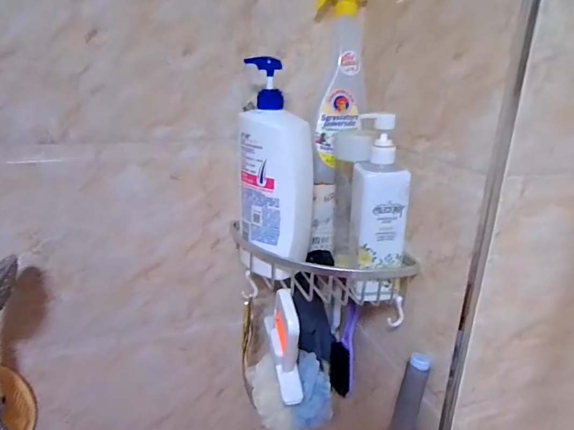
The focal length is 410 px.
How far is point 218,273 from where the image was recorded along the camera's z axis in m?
0.653

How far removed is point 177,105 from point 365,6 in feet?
0.996

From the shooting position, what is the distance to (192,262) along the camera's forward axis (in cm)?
63.5

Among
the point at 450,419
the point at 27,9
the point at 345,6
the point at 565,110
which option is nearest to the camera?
the point at 565,110

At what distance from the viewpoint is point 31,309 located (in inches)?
21.83

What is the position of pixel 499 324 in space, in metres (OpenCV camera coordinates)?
(0.248, 0.128, 0.477)

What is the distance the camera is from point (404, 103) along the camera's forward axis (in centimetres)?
54.2

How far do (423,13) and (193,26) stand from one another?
288mm

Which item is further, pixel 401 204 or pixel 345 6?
pixel 345 6

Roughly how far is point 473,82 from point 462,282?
0.220 m

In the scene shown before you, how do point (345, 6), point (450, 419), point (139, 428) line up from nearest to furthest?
point (450, 419) < point (345, 6) < point (139, 428)

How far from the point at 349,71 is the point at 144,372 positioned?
558mm

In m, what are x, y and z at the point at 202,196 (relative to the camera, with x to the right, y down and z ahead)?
(-0.128, -0.028, 0.615)

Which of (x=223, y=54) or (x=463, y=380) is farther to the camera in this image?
(x=223, y=54)

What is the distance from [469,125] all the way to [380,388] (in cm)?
43.4

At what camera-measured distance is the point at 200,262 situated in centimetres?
64.0

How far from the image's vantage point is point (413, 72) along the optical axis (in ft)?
1.703

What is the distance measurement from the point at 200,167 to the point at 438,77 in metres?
0.341

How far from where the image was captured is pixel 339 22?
1.877 ft

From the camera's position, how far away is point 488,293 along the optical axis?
45.9 cm

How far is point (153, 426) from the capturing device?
0.669 meters

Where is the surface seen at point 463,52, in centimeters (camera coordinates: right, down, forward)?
(18.9, -17.5, 43.8)

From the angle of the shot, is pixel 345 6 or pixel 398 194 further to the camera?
pixel 345 6
